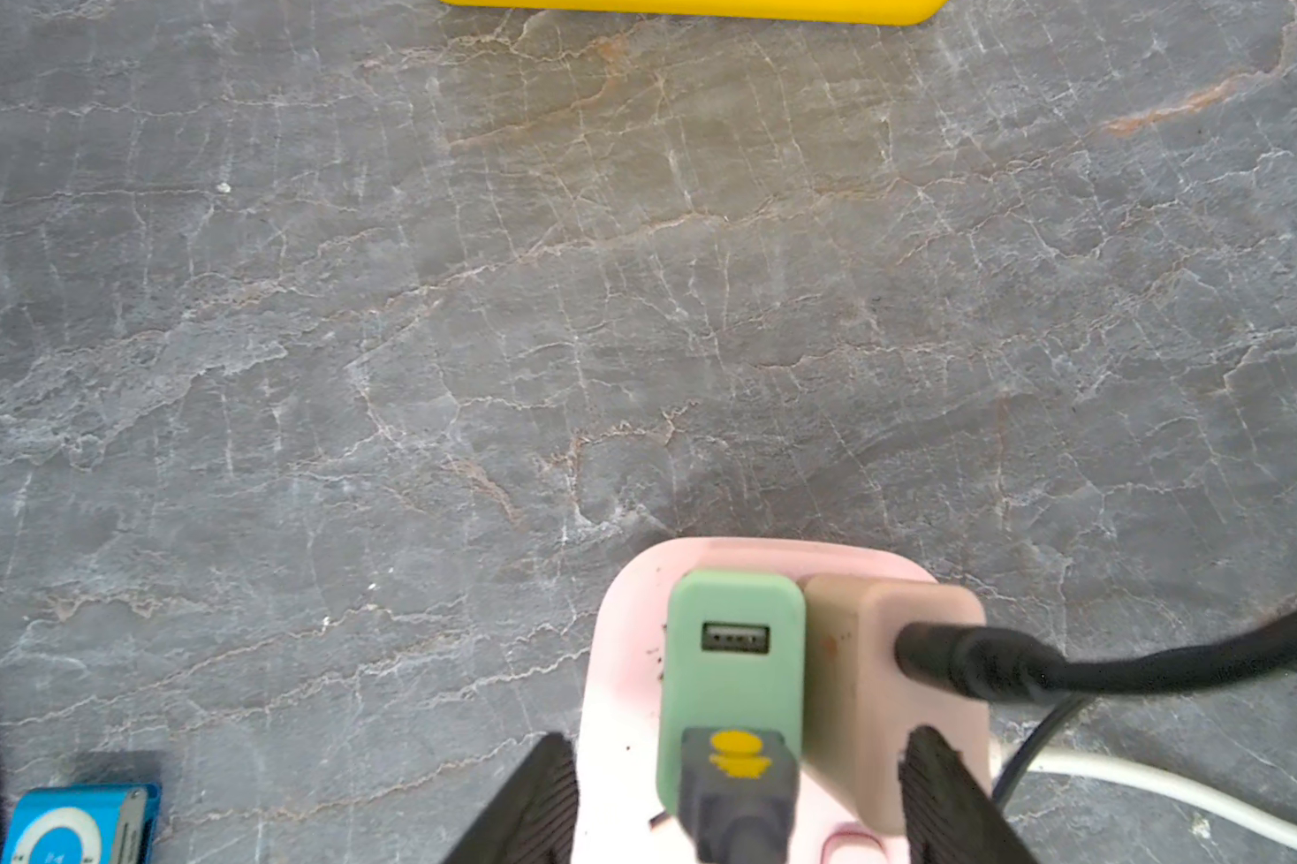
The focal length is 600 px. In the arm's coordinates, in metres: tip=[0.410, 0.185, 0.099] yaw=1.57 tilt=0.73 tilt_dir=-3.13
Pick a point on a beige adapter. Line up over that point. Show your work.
Beige adapter: pixel (866, 744)
Going straight down, the gripper lands at: (731, 773)
Gap right in the image ≈ 0.020 m
Gap up in the image ≈ 0.006 m
Image right, in the arm's axes = (cos(yaw), sin(yaw)) = (cos(1.57), sin(1.57)) = (0.001, 1.000)
Image up, in the arm's axes = (-sin(yaw), cos(yaw)) = (-1.000, 0.001)
Move = gap right × image right + gap up × image up = 0.020 × (0.001, 1.000) + 0.006 × (-1.000, 0.001) = (-0.006, 0.020) m
New position = tip + move = (0.410, 0.185) + (-0.006, 0.020) = (0.404, 0.205) m
Distance to move = √((-0.006)² + 0.020²) = 0.021 m
Lined up already (within 0.02 m)? 0.021 ≥ 0.02, so no
